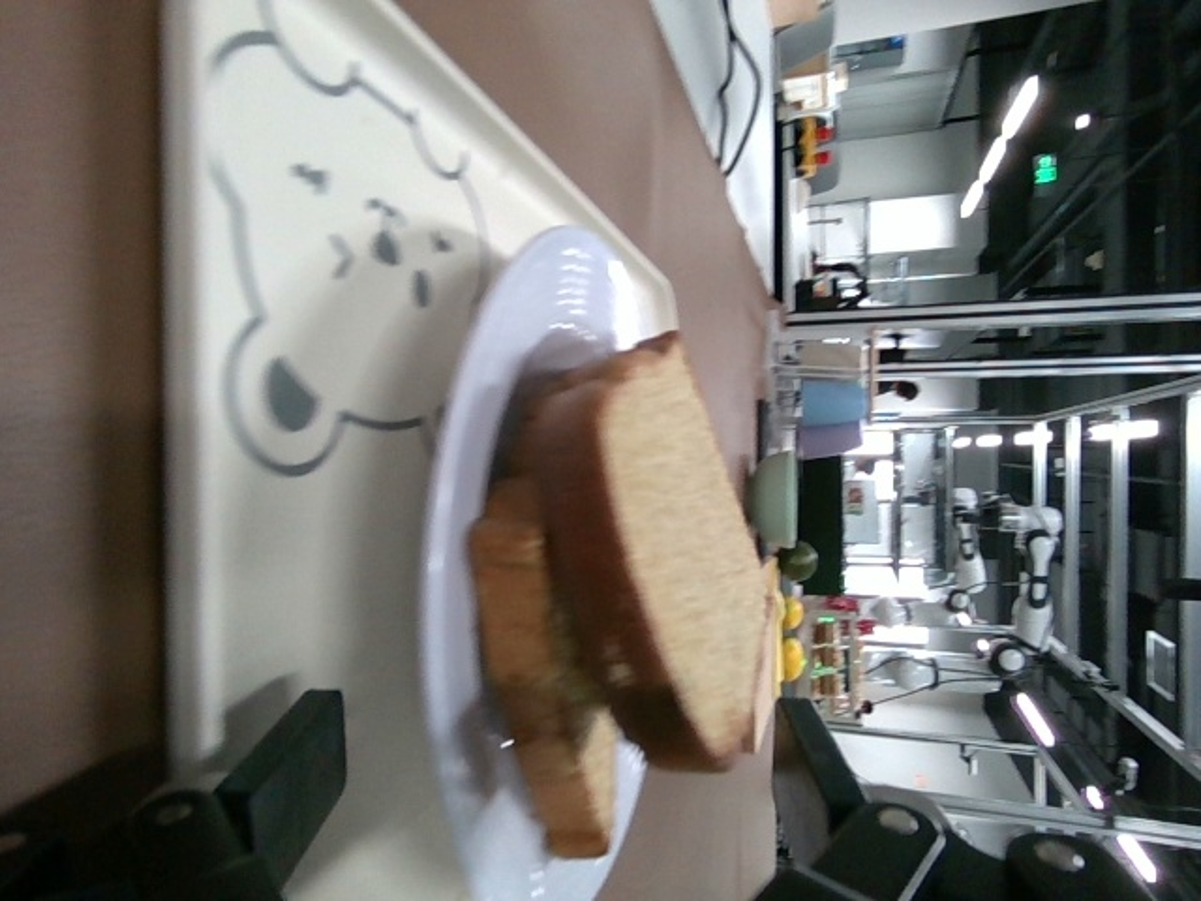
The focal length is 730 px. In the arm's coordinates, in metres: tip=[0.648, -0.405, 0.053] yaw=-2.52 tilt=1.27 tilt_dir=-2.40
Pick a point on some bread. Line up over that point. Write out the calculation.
Bread: pixel (560, 723)
Going straight down, the gripper lands at: (476, 726)
Error right in the picture ≈ 0.022 m
Error up in the picture ≈ -0.006 m
Picture right, in the arm's axes = (cos(yaw), sin(yaw)) = (cos(-2.52), sin(-2.52)) = (-0.813, -0.582)
Picture up, in the arm's axes = (-sin(yaw), cos(yaw)) = (0.582, -0.813)
Move = error right * picture right + error up * picture up = 0.022 * (-0.813, -0.582) + (-0.006) * (0.582, -0.813) = (-0.021, -0.008) m
Target = tip + move = (0.648, -0.405) + (-0.021, -0.008) = (0.627, -0.413) m
Length of the move = sqrt((-0.021)^2 + (-0.008)^2) = 0.022 m
Lined up before the move (within 0.02 m)? 0.022 >= 0.02, so no
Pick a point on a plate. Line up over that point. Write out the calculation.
Plate: pixel (560, 308)
Going straight down, the gripper lands at: (476, 726)
Error right in the picture ≈ 0.056 m
Error up in the picture ≈ 0.110 m
Picture right, in the arm's axes = (cos(yaw), sin(yaw)) = (cos(-2.52), sin(-2.52)) = (-0.813, -0.582)
Picture up, in the arm's axes = (-sin(yaw), cos(yaw)) = (0.582, -0.813)
Move = error right * picture right + error up * picture up = 0.056 * (-0.813, -0.582) + 0.110 * (0.582, -0.813) = (0.018, -0.122) m
Target = tip + move = (0.648, -0.405) + (0.018, -0.122) = (0.666, -0.527) m
Length of the move = sqrt(0.018^2 + (-0.122)^2) = 0.123 m
Lined up before the move (within 0.02 m)? 0.123 >= 0.02, so no
